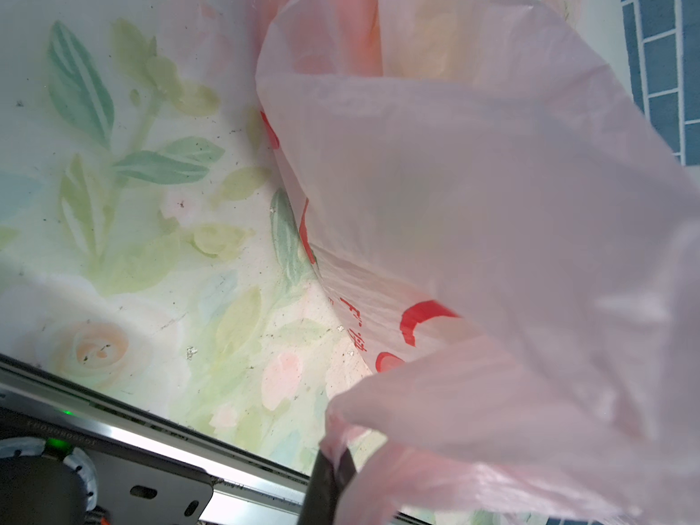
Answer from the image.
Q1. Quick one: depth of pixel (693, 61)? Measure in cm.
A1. 52.2 cm

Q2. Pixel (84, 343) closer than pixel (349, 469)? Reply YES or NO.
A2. NO

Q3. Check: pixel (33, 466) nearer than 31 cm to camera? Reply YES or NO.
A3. YES

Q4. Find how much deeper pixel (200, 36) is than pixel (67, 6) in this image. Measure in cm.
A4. 3.3 cm

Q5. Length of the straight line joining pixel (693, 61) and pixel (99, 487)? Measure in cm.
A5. 86.1 cm

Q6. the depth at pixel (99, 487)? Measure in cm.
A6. 15.6 cm

